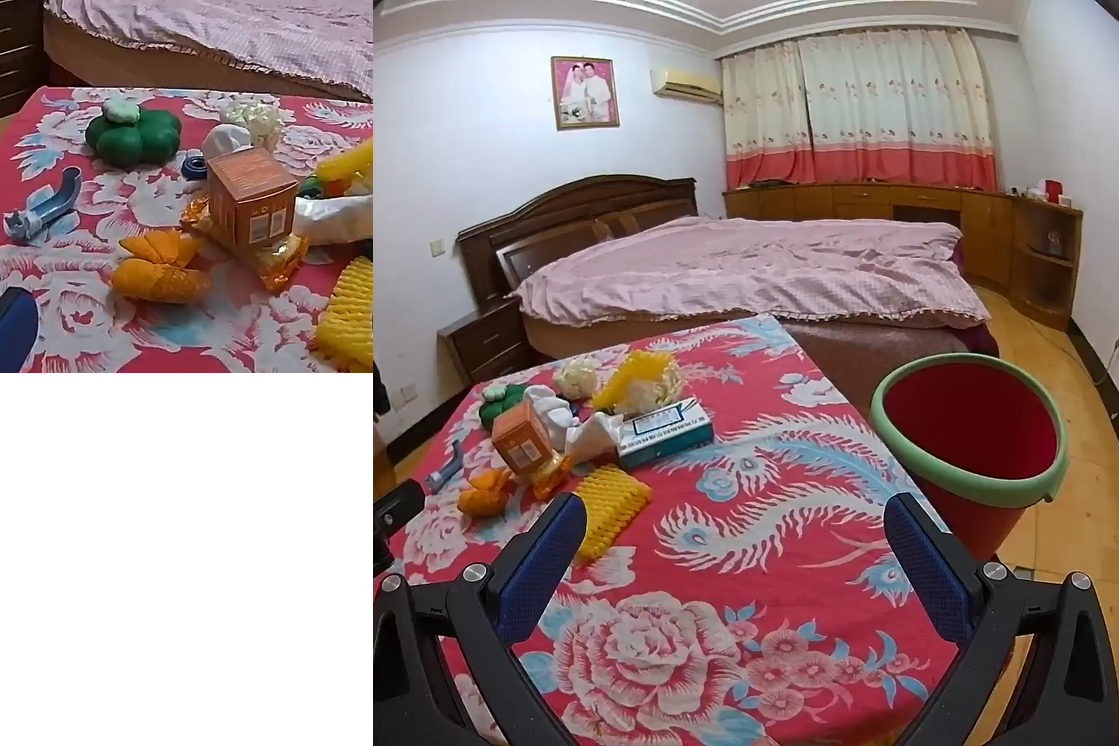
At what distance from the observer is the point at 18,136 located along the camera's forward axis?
425 millimetres

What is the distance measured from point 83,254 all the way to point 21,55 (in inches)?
61.95

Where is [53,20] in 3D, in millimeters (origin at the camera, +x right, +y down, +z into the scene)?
(-554, -673, 1519)

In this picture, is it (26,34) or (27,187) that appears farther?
(26,34)

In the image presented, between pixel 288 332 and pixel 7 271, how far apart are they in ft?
0.640

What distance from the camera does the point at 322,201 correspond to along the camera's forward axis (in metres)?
0.289

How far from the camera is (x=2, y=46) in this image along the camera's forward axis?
1.510m

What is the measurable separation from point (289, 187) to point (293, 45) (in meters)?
0.849

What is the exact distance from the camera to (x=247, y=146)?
330 millimetres

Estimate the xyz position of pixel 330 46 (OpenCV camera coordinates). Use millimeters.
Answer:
(363, -356, 949)

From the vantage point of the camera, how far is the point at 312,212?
0.285 m

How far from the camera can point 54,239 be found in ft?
0.973

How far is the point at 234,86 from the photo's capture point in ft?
3.373

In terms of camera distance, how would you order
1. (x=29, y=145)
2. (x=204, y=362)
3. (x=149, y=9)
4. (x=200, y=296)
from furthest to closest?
(x=149, y=9) → (x=29, y=145) → (x=200, y=296) → (x=204, y=362)

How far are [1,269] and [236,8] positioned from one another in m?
1.345

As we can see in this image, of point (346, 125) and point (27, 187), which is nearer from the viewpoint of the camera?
point (27, 187)

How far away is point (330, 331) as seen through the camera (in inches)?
8.60

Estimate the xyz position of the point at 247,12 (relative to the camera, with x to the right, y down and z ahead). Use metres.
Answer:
(0.211, -0.608, 1.331)

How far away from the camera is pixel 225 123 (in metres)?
0.391

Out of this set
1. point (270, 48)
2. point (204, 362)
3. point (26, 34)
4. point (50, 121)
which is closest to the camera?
point (204, 362)

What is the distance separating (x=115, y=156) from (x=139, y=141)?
0.026 meters

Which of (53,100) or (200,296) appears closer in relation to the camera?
(200,296)

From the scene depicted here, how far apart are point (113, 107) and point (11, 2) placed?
4.617 feet
